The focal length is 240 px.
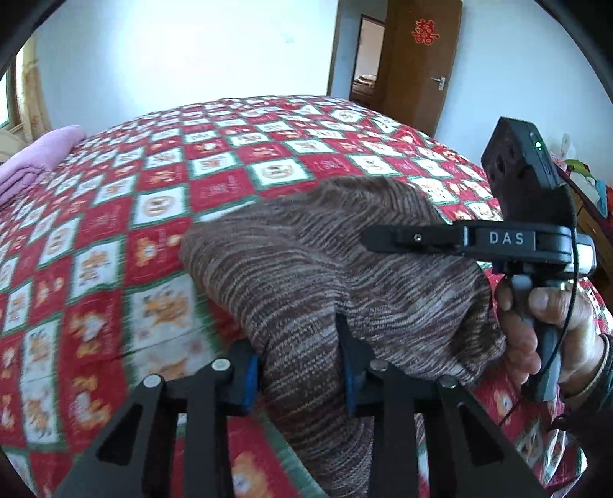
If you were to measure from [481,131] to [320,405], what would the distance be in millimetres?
2459

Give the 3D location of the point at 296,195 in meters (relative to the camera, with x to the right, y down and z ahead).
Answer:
(-0.003, -0.064, 0.224)

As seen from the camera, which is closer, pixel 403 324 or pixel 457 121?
pixel 403 324

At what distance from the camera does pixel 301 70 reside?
1.64 m

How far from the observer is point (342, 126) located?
611 millimetres

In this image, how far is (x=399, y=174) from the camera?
41.7cm

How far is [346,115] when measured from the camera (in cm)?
68.9

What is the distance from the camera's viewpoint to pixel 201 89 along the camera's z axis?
54.74 inches

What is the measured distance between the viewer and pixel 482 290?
0.14 metres

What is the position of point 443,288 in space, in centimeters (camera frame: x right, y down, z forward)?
(10.3, 1.9, 14.5)

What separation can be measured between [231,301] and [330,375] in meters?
0.06

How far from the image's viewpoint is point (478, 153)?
154.0 centimetres

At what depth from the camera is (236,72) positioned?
1.42m

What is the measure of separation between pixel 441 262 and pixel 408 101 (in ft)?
8.85

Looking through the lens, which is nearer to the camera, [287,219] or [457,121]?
[287,219]

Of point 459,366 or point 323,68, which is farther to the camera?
point 323,68

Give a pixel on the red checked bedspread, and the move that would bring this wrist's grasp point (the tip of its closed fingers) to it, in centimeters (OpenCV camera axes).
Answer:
(115,230), offset (-26.2, -7.9, 12.5)

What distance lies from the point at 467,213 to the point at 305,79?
6.984 feet
